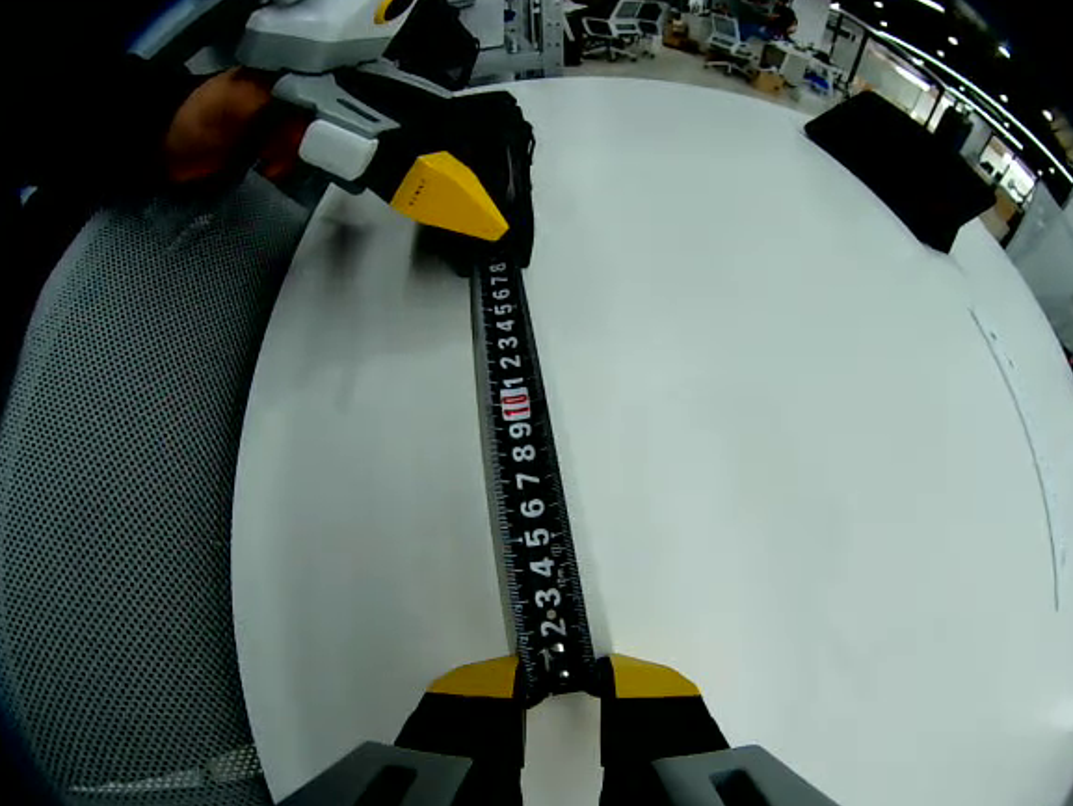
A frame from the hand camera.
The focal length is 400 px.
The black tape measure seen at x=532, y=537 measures 23 millimetres across.
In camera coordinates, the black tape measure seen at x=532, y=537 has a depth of 120 millimetres.
